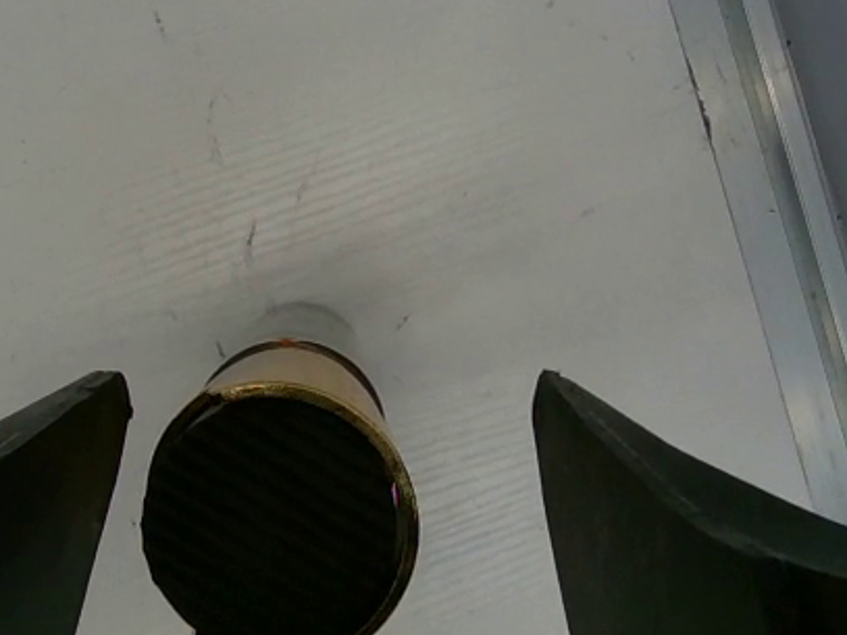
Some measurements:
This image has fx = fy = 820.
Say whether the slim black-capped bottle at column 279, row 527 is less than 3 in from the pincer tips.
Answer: yes
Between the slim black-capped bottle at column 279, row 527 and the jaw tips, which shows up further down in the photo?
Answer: the slim black-capped bottle at column 279, row 527
